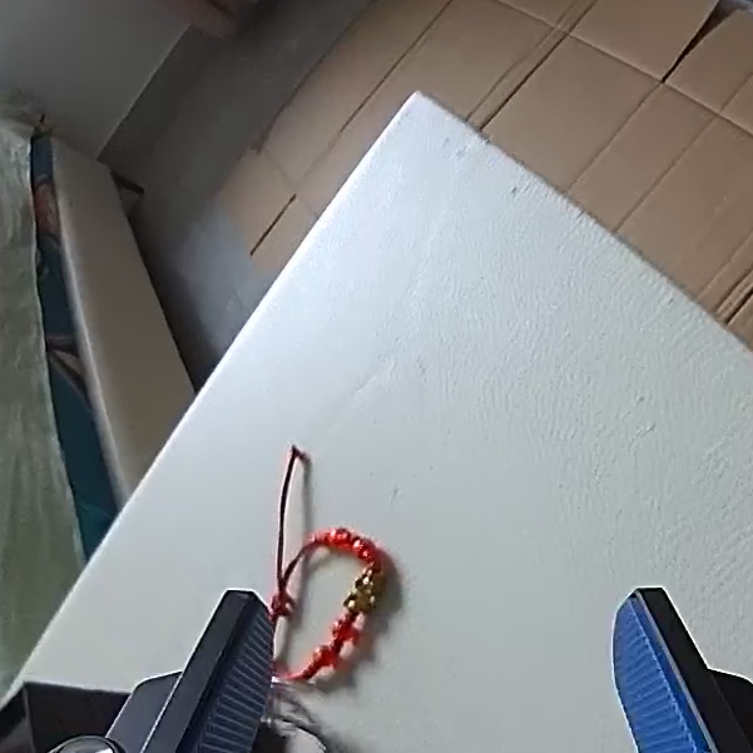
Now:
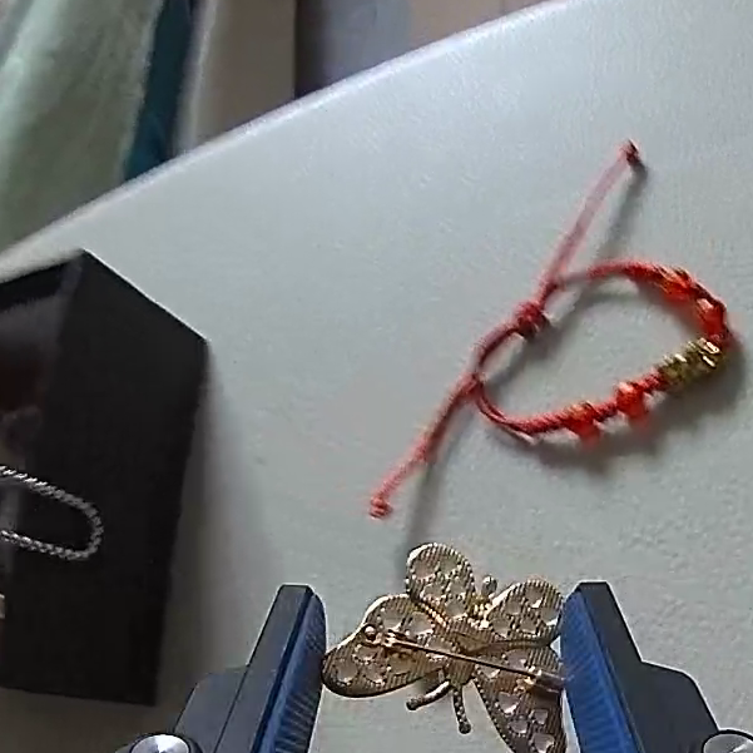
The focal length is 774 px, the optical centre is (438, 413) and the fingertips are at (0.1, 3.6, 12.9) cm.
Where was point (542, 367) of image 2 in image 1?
[299, 631]
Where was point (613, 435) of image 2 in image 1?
[348, 657]
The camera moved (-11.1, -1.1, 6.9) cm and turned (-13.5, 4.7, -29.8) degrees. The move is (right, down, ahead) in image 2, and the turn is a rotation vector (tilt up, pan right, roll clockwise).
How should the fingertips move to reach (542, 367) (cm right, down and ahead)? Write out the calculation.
Same point in image 1: (299, 631)
Lens distortion: small
With the camera's turn undone = (299, 631) rotated by (13.5, -4.7, 29.8) degrees = (195, 341)
Parallax in x = 195 - 542 = -347 px
Pixels from centre = 195 - 438 = -243 px
Depth = (focal length * move right - pixels from centre * move ahead) / parallax = (774 * (-11.1) - (-243) * 6.9) / (-347) = (-8591.4 - (-1676.7)) / (-347) = -6914.7 / (-347) = 19.9 cm
Right of the camera = (x - centre x) * depth / focal length = (542 - 438) * 19.9 / 774 = 2.7 cm
Down from the camera = (y - centre y) * depth / focal length = (367 - 413) * 19.9 / 774 = -1.2 cm
Offset = (right, down, depth) - fingertips = (2.7, -1.2, 19.9) - (0.1, 3.6, 12.9) = (2.6, -4.8, 7.0) cm
Between the fingers? no
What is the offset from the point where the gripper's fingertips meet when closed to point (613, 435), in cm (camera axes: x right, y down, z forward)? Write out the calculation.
Same point in image 1: (348, 657)
Lens distortion: small
With the camera's turn undone = (348, 657) rotated by (13.5, -4.7, 29.8) degrees = (228, 387)
Parallax in x = 228 - 613 = -385 px
Pixels from centre = 228 - 438 = -210 px
Depth = (focal length * move right - pixels from centre * move ahead) / parallax = (774 * (-11.1) - (-210) * 6.9) / (-385) = (-8591.4 - (-1449)) / (-385) = -7142.4 / (-385) = 18.6 cm
Right of the camera = (x - centre x) * depth / focal length = (613 - 438) * 18.6 / 774 = 4.2 cm
Down from the camera = (y - centre y) * depth / focal length = (435 - 413) * 18.6 / 774 = 0.5 cm
Offset = (right, down, depth) - fingertips = (4.2, 0.5, 18.6) - (0.1, 3.6, 12.9) = (4.1, -3.1, 5.7) cm
Between the fingers? no
